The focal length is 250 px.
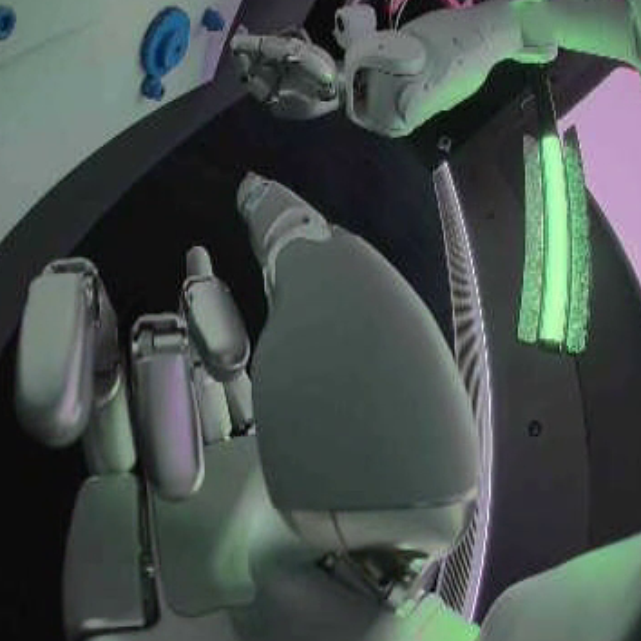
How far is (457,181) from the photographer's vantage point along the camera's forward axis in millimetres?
2185

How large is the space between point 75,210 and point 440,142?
3.137 metres

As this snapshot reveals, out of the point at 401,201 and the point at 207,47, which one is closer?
the point at 207,47

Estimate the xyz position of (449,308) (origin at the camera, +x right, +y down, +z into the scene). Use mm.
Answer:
(970, -53, 1730)

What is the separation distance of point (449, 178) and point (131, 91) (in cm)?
284.7

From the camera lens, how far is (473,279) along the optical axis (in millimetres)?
1658

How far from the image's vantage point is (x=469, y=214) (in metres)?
1.912

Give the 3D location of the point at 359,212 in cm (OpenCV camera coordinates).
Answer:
(22.6, -46.9, 130.5)

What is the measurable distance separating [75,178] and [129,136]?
8.4 centimetres

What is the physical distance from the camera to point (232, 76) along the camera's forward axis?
355 millimetres

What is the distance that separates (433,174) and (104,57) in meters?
3.130

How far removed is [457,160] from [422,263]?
1.500m

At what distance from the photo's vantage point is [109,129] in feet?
0.480

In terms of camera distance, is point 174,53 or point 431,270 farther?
point 431,270

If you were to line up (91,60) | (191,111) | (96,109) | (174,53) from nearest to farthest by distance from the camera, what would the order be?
(91,60) → (96,109) → (174,53) → (191,111)

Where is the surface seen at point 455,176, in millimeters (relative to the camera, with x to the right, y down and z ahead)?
(1465, -1145, 2233)

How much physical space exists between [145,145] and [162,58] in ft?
0.452

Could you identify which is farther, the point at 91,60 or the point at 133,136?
the point at 133,136

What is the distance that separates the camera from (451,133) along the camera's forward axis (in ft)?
7.426

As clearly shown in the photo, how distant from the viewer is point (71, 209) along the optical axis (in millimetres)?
156

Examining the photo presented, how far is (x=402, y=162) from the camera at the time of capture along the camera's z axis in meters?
2.024

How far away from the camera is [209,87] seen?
30.1 cm

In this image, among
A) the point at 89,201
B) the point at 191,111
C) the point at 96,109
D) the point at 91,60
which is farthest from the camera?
the point at 191,111
